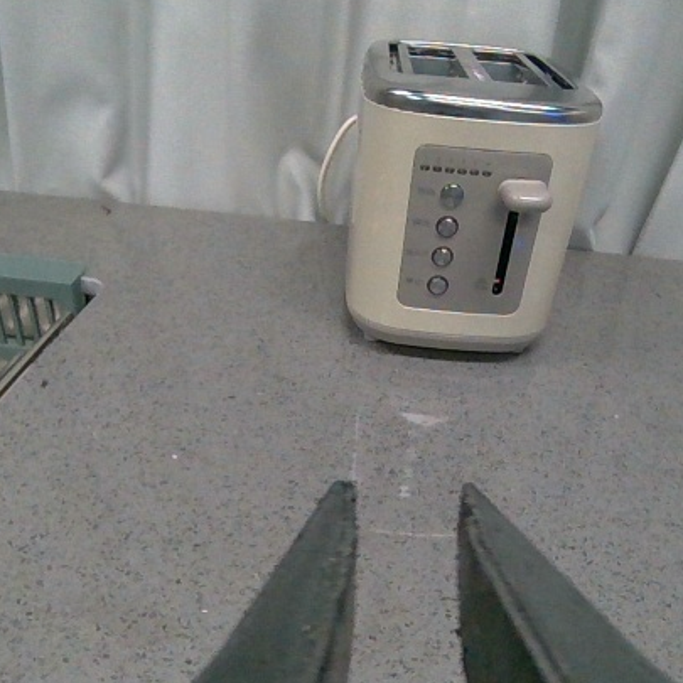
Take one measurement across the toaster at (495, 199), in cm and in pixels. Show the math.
Physical size ≈ 14.7 cm
Endpoints: (354, 187), (578, 207)
Apparent size = √((578 − 354)² + (207 − 187)²) = 225 px
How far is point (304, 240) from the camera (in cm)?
68.9
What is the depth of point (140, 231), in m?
0.688
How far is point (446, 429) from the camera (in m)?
0.431
